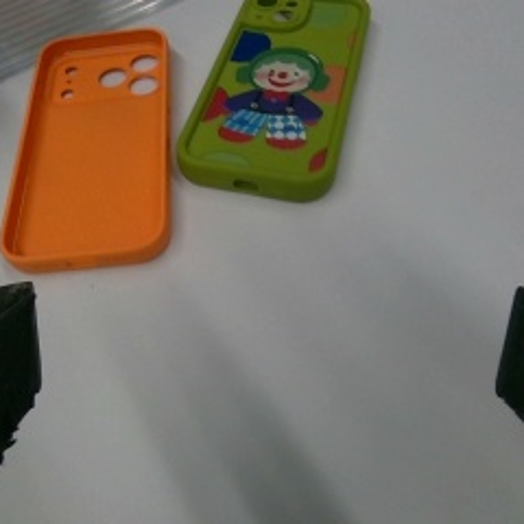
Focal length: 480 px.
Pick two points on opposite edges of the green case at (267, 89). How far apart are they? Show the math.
Actual size ≈ 7.4 cm
Endpoints: (210, 76), (347, 107)
Apparent size = √((347 - 210)² + (107 - 76)²) = 140 px
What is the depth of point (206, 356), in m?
0.18
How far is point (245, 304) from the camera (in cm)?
19.2
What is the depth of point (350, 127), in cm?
23.8
